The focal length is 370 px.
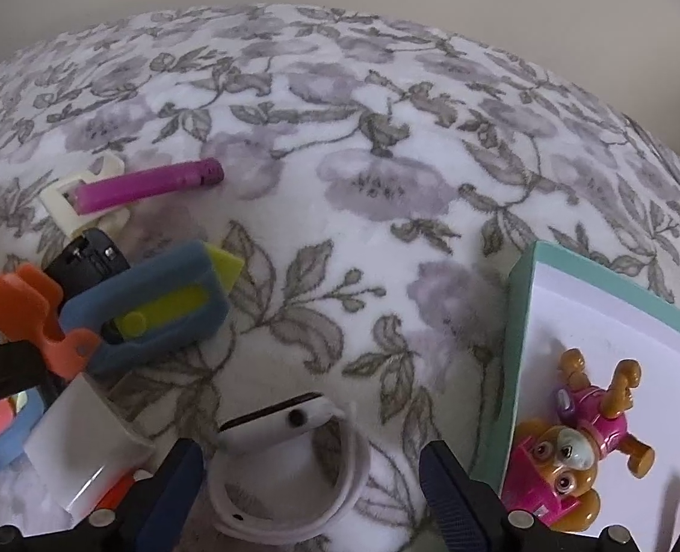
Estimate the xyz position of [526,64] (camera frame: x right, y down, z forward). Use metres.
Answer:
(0.208, -0.245, 0.326)

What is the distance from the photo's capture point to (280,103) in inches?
9.26

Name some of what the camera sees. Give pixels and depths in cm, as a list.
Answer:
- teal-rimmed white tray (517, 342): 13.2 cm
- white smartwatch (288, 462): 12.6 cm

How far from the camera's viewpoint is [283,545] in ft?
0.356

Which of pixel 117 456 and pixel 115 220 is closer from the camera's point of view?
pixel 117 456

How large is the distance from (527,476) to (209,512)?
116 millimetres

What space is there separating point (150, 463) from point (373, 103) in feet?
0.825

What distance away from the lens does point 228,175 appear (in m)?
0.198

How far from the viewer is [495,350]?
6.12 inches

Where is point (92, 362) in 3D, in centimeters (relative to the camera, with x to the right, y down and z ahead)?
(-9.9, 3.1, 12.2)

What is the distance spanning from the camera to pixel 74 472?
93 millimetres

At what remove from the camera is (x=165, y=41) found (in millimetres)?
316

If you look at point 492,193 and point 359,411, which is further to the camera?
point 492,193

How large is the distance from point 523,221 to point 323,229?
0.116 meters

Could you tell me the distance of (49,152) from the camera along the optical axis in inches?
8.43

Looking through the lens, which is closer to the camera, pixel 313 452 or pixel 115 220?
pixel 313 452

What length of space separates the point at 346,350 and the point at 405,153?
130 millimetres

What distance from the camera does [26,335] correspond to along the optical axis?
107 mm
